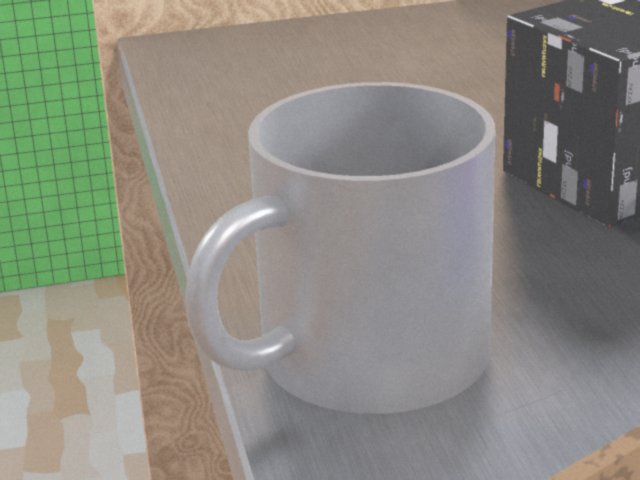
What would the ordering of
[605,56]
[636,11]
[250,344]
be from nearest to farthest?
1. [250,344]
2. [605,56]
3. [636,11]

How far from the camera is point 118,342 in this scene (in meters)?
1.83

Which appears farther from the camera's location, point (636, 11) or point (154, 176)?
point (154, 176)

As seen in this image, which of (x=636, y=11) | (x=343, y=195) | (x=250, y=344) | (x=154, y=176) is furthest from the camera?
(x=154, y=176)

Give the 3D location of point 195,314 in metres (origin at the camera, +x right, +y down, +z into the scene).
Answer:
(-0.038, 0.023, 0.423)

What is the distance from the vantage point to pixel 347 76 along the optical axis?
726 millimetres

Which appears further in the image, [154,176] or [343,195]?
[154,176]

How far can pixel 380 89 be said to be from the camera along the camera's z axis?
48.3cm

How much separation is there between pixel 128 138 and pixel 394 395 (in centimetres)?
41.3

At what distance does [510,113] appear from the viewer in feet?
1.96

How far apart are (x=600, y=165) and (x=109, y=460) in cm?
114.6

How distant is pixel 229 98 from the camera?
0.70 m

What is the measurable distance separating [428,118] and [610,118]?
0.323 ft

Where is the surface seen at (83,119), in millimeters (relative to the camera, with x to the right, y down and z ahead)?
(-322, -164, 1873)

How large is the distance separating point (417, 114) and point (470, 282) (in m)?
0.07

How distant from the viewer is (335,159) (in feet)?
1.62

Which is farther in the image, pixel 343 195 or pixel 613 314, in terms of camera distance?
pixel 613 314

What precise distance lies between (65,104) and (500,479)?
1.51 meters

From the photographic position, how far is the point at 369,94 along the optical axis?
0.48 m

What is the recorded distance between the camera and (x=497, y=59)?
0.74 meters

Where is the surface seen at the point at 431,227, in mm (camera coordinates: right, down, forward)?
(35, -4, 426)

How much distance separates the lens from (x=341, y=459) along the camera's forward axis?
433 mm

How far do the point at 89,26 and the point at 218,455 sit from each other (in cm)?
100.1
